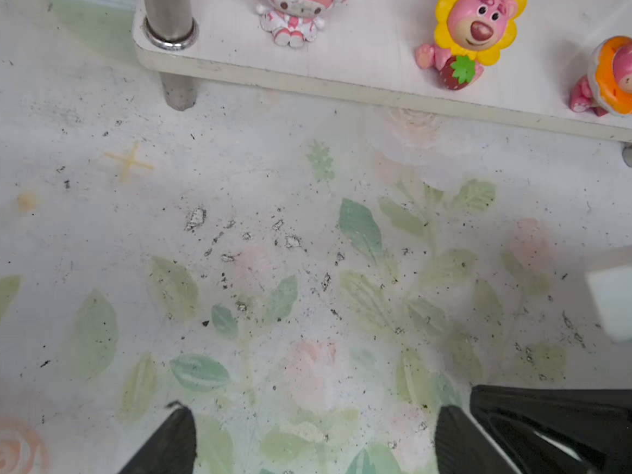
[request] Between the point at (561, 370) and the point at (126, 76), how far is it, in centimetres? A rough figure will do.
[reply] 40 centimetres or so.
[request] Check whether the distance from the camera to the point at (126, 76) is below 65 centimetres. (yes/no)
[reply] Yes
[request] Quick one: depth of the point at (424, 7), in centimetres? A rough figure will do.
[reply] Roughly 28 centimetres from the viewpoint.
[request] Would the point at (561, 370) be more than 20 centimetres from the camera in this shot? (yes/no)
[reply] Yes
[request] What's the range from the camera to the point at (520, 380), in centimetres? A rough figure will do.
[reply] The depth is 29 centimetres.
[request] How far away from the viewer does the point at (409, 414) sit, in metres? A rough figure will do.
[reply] I'd estimate 0.26 metres.
